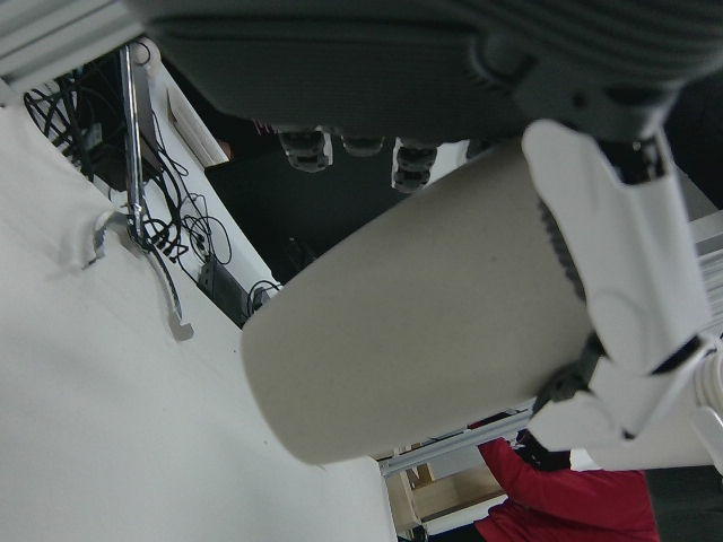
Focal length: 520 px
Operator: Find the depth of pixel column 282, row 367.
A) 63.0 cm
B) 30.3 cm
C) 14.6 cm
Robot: C
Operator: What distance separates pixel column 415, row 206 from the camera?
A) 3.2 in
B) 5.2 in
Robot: B
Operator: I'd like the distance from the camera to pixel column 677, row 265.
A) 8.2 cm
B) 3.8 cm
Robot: A
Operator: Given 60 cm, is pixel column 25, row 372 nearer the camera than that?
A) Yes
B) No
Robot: A
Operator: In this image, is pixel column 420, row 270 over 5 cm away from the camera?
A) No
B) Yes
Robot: B
